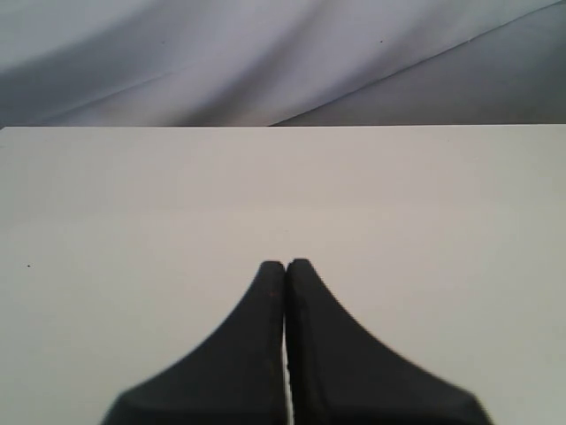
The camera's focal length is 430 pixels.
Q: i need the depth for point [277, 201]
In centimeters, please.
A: 49.9 centimeters
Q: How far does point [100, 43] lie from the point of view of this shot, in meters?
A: 0.854 meters
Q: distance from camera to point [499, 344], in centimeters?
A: 32.5 centimeters
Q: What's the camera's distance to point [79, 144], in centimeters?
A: 64.3 centimeters
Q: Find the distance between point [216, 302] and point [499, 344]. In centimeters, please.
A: 22.1 centimeters
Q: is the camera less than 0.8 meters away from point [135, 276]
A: yes
